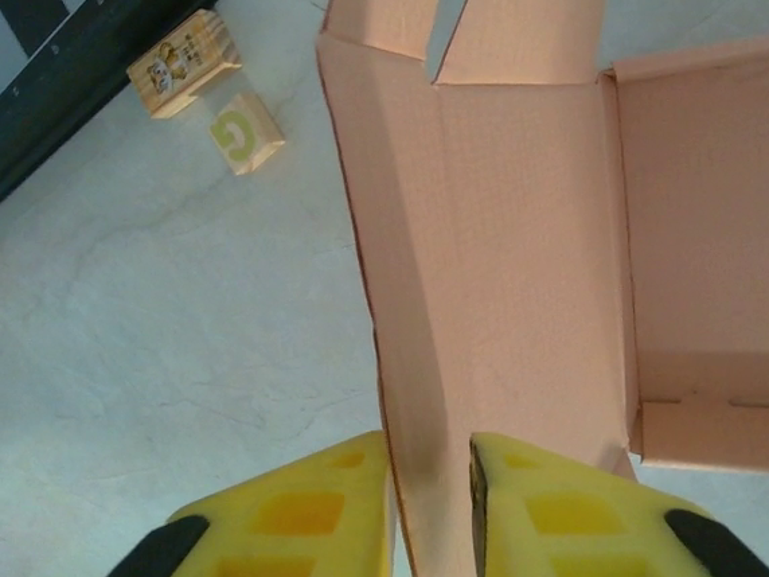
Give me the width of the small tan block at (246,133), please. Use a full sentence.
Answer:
The physical width of the small tan block at (246,133) comes out to 0.031 metres.
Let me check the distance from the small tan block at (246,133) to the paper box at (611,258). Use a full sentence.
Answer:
Taking depth into account, the small tan block at (246,133) and the paper box at (611,258) are 0.183 metres apart.
